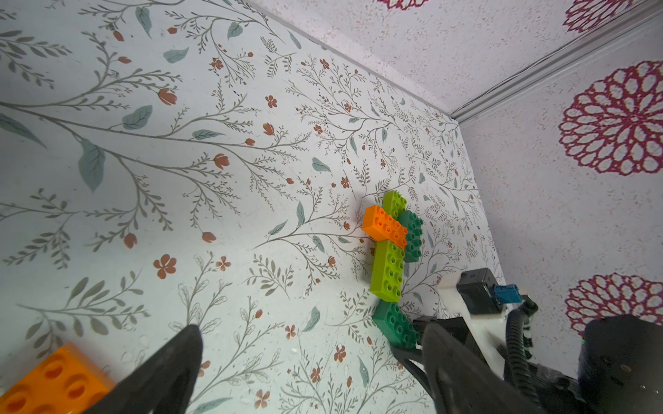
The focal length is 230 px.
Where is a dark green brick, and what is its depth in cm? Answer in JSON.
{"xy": [412, 233], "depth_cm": 33.2}
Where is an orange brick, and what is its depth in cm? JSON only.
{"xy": [385, 227], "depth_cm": 30.3}
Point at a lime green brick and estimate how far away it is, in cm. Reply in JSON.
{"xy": [387, 272], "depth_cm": 28.4}
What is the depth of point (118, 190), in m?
0.19
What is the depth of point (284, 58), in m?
0.33
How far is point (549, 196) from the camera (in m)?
0.56
